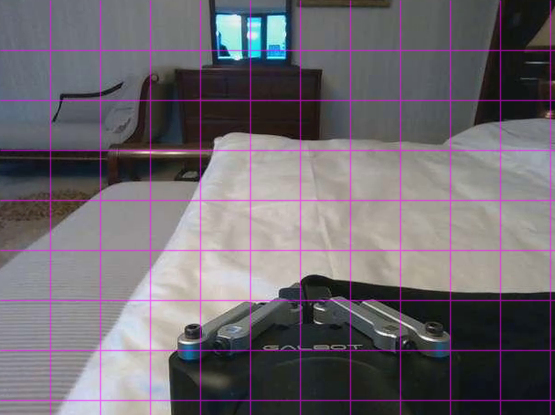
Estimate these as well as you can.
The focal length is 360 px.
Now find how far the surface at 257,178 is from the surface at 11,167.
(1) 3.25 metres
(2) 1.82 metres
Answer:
(1)
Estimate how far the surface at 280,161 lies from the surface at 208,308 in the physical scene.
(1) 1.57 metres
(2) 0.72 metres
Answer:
(2)
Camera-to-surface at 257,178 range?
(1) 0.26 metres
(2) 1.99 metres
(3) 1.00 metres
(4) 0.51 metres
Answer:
(3)
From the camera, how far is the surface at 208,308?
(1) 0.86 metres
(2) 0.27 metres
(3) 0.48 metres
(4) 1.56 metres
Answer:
(3)
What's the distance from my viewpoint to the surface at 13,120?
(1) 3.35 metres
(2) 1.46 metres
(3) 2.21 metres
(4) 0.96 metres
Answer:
(1)
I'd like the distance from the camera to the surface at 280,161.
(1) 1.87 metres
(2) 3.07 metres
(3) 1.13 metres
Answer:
(3)
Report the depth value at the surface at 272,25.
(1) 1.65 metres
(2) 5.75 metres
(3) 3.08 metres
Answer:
(3)
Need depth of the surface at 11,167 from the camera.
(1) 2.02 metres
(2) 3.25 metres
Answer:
(2)
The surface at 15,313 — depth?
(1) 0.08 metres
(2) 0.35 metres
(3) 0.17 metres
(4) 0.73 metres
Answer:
(4)
